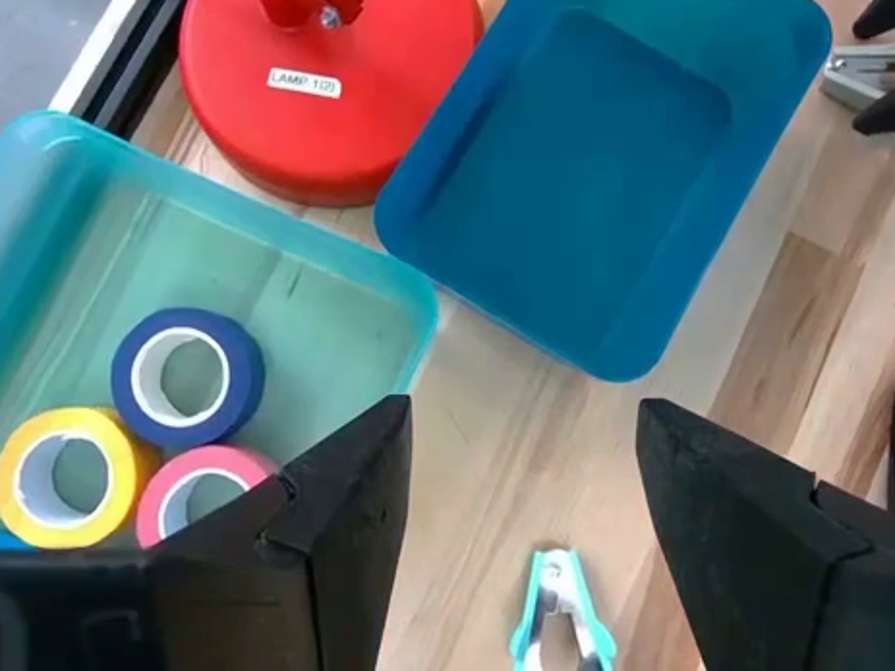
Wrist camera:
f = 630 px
If the photo were rotated 180 degrees, which side would the yellow roll at (49, 525) end up on, left or right? Answer: Right
Facing the same way as the lens, would the yellow roll at (49, 525) be off to your left or right? Answer: Left
To set a sponge in the same half of the image as the part of the teal bin at (101, 236), should the robot put it in the left or right half? Answer: Left
If I add a logo on one half, which half keeps it off the part of the teal bin at (101, 236), right or left? Answer: Right
